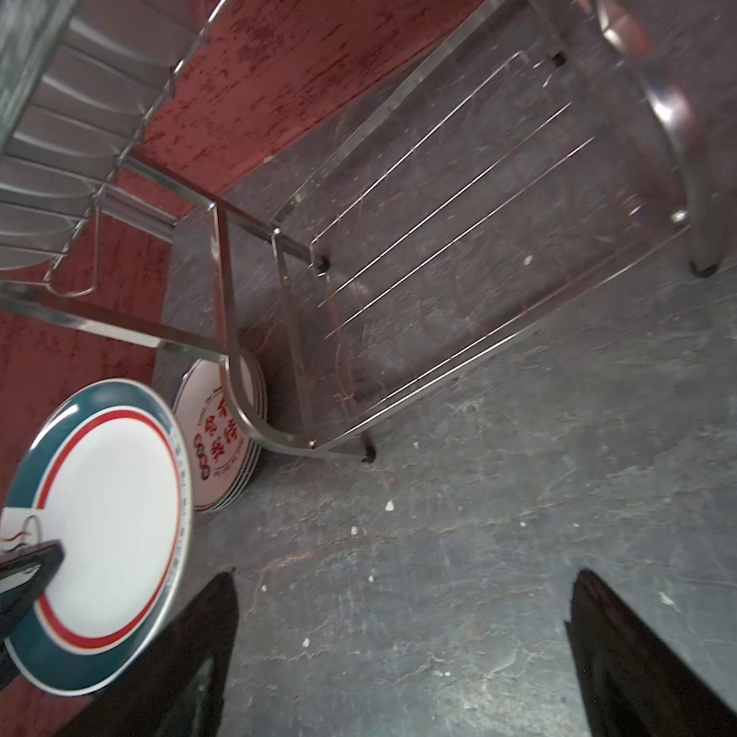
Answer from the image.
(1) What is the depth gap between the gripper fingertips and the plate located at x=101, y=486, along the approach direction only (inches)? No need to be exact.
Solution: ~7in
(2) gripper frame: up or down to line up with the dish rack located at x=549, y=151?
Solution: up
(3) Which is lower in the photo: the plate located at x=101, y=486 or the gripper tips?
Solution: the gripper tips
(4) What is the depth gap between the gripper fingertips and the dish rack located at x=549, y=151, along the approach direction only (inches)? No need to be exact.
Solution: ~14in
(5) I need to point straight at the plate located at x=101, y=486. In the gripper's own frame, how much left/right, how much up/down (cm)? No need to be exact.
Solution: left 23cm, down 14cm
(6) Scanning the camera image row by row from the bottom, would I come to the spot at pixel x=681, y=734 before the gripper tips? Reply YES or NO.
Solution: YES
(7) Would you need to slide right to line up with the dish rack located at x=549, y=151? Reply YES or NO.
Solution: YES
